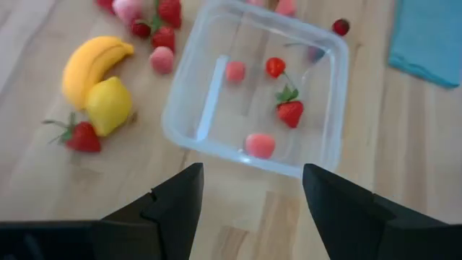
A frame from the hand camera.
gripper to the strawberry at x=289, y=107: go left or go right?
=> From what I can see, right.
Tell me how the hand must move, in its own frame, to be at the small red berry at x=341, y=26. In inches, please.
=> Go 6 in to the right, 3 in up and 11 in forward.
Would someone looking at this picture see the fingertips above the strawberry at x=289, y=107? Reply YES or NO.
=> NO.
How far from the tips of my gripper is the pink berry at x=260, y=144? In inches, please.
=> The pink berry at x=260, y=144 is 6 in away.
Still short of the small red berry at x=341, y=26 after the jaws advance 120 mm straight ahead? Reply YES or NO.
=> YES.
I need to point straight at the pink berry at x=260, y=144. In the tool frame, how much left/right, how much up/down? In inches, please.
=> The in-plane displacement from the gripper axis to the pink berry at x=260, y=144 amounts to 1 in to the right and 2 in down.
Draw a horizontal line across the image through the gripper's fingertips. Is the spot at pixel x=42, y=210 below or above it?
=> In the image, the spot at pixel x=42, y=210 is below the gripper's fingertips.
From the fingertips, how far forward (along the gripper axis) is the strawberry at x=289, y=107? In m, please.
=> Something like 0.17 m.
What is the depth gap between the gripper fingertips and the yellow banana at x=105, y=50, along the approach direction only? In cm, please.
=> That'd be 18 cm.
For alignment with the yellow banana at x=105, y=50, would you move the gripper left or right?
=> Left, I think.
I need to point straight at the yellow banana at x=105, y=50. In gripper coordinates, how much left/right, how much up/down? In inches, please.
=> In the tool frame, pointing the fingers straight at the yellow banana at x=105, y=50 calls for a shift of 6 in to the left and 2 in up.
